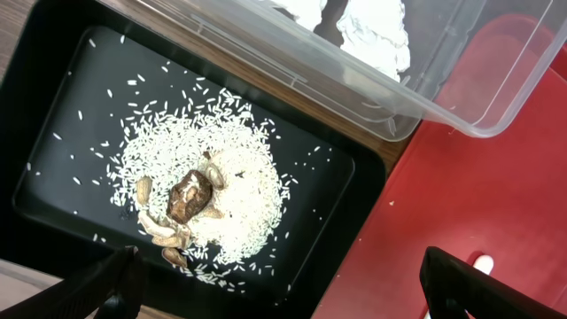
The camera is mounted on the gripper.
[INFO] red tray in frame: yes
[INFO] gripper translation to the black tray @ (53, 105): left: 17.7 centimeters, up: 1.4 centimeters, forward: 14.4 centimeters
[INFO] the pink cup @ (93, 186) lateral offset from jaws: not in view
